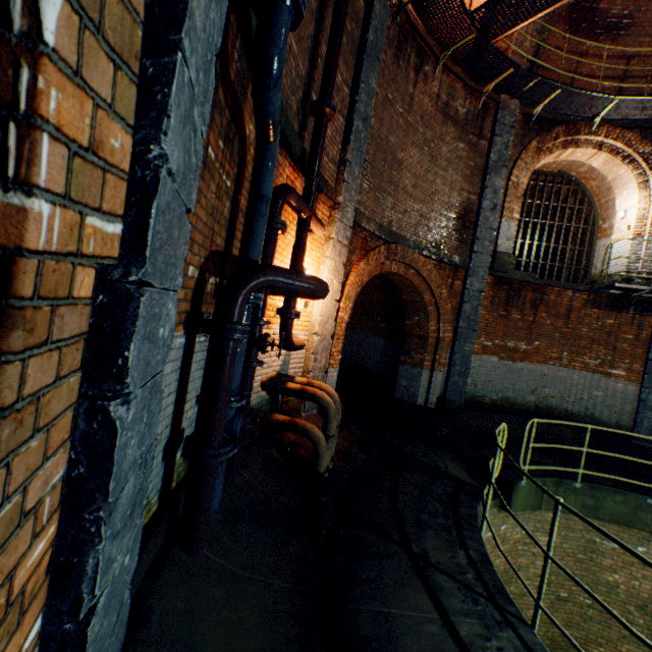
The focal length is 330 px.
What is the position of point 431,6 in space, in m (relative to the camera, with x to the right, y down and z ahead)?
(2.39, -7.24, 7.39)

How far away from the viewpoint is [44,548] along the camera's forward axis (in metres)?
0.82

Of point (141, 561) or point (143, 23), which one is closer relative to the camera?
point (143, 23)

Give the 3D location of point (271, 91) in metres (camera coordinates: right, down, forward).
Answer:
(-0.39, -1.69, 2.35)

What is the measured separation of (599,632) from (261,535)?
8.89 m

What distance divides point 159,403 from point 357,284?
622cm

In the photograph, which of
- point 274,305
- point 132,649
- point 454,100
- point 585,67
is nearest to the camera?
point 132,649

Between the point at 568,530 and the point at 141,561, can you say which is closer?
the point at 141,561

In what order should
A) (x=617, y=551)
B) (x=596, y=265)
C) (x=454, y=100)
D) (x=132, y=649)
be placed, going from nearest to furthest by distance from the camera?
(x=132, y=649)
(x=617, y=551)
(x=454, y=100)
(x=596, y=265)

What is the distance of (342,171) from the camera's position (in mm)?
6316

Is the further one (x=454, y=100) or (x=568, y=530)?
(x=454, y=100)

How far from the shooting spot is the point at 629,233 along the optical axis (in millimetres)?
9883

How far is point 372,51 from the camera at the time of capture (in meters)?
6.42

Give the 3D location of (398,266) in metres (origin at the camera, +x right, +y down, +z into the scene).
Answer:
(1.96, -1.61, 8.78)

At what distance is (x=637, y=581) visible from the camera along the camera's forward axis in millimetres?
6938

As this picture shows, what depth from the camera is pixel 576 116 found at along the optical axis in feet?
32.6

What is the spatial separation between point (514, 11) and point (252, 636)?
11365 mm

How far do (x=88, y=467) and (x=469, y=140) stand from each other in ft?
37.7

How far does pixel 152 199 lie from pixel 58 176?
0.53 meters

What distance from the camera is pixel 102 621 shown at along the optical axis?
4.09 feet

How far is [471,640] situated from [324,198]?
6.15 meters

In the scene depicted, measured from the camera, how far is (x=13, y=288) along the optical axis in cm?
54

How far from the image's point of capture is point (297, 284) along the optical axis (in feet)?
9.60
